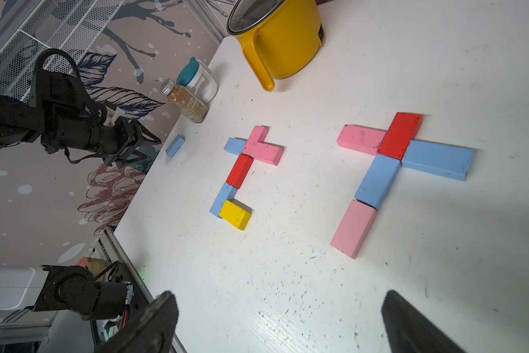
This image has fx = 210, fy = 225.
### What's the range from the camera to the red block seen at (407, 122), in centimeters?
Depth: 26.0 cm.

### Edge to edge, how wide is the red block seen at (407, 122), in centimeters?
2.9 cm, roughly.

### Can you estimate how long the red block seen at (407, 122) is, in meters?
My estimate is 0.060 m.

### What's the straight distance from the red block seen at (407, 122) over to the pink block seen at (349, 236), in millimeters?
They're about 150 mm apart.

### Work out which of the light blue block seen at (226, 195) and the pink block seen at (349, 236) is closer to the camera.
It's the pink block.

